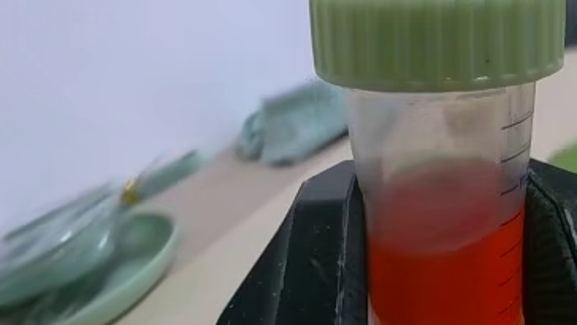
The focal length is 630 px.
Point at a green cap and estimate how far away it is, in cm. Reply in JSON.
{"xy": [455, 27], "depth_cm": 6.9}
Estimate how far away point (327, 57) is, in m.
0.078
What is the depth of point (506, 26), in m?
0.070
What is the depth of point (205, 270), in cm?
46.3
